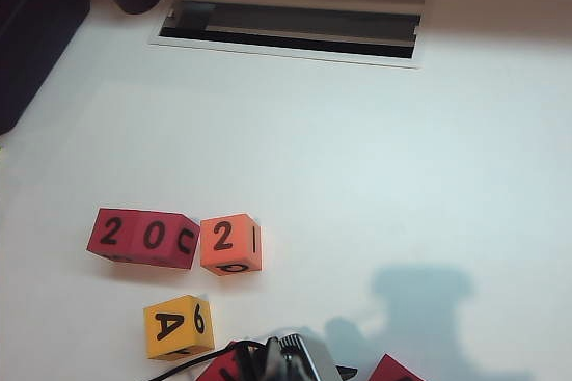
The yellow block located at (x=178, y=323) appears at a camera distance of 0.470 metres.
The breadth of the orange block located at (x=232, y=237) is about 0.062 metres.
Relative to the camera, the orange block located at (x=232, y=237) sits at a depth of 0.495 metres.
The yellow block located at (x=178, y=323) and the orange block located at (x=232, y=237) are 0.099 metres apart.
